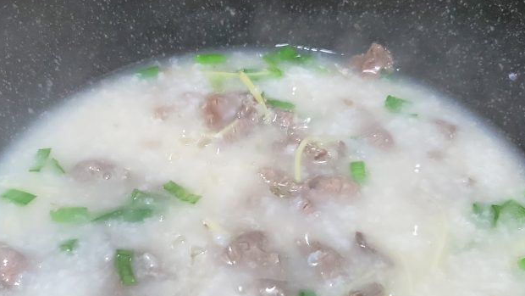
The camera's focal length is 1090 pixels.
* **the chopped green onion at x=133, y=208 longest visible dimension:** 1.3 inches
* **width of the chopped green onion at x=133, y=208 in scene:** 0.5 inches
